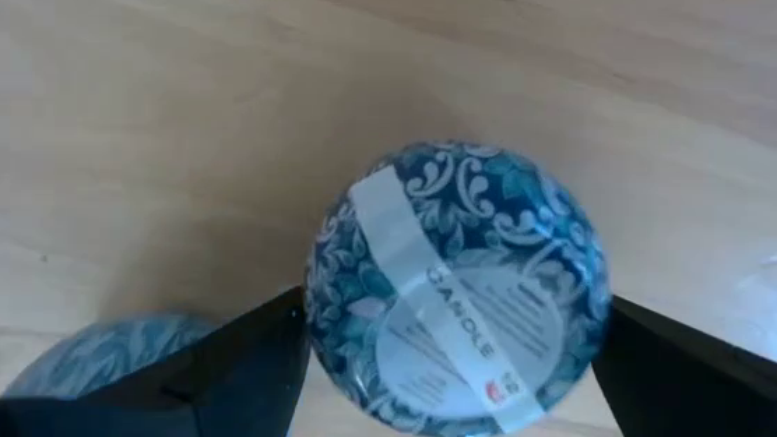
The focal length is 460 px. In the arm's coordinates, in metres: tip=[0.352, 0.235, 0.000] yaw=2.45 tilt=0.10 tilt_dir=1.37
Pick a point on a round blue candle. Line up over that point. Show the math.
Round blue candle: pixel (453, 284)
Where the gripper would land: (454, 307)
Gap right in the picture ≈ -0.004 m
Gap up in the picture ≈ 0.024 m
Picture right, in the arm's axes = (cos(yaw), sin(yaw)) = (cos(2.45), sin(2.45)) = (-0.770, 0.638)
Picture up, in the arm's axes = (-sin(yaw), cos(yaw)) = (-0.638, -0.770)
Move = gap right × picture right + gap up × picture up = -0.004 × (-0.770, 0.638) + 0.024 × (-0.638, -0.770) = (-0.012, -0.021) m
Goal = tip + move = (0.352, 0.235) + (-0.012, -0.021) = (0.340, 0.214) m
Distance to move = √((-0.012)² + (-0.021)²) = 0.024 m
Lined up before the move (within 0.02 m)? 0.024 ≥ 0.02, so no
